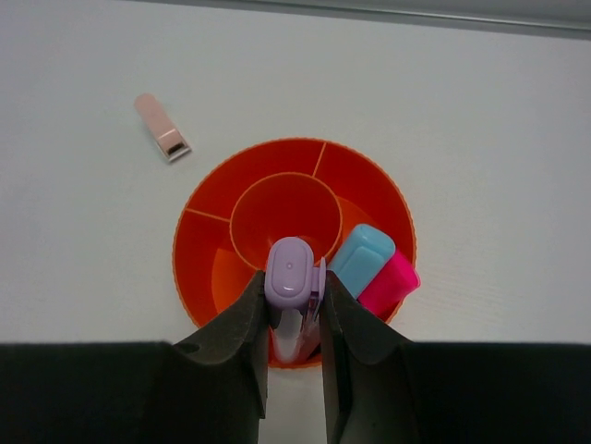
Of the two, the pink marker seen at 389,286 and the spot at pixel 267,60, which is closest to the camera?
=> The pink marker seen at 389,286
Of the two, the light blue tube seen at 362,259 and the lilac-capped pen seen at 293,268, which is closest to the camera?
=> The lilac-capped pen
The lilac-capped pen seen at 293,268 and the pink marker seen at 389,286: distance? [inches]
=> 3.6 inches
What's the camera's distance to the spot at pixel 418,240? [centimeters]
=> 30.8 centimeters
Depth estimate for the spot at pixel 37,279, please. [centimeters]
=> 32.6 centimeters
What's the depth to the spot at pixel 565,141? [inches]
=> 13.2 inches
